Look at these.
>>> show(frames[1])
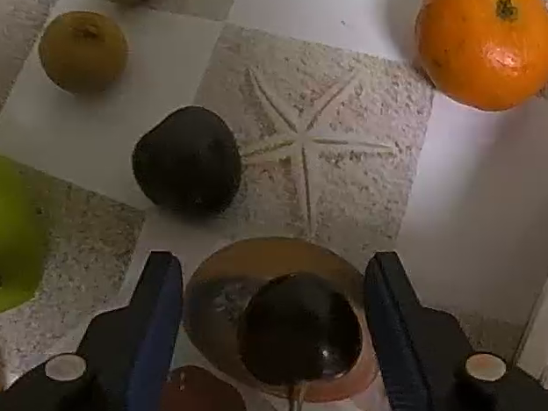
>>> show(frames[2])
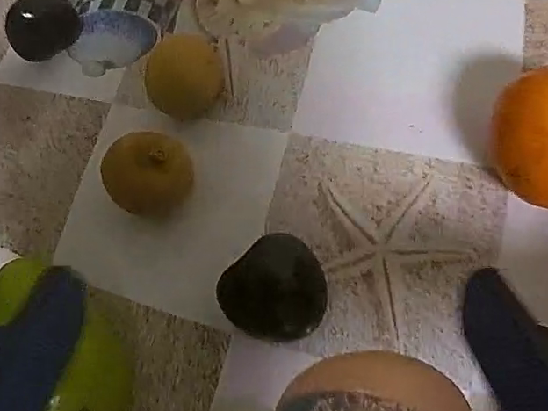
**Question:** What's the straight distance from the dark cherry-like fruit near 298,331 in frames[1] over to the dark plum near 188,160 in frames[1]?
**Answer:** 4.7 cm

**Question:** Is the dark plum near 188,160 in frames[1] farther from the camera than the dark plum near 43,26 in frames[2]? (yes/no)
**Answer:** no

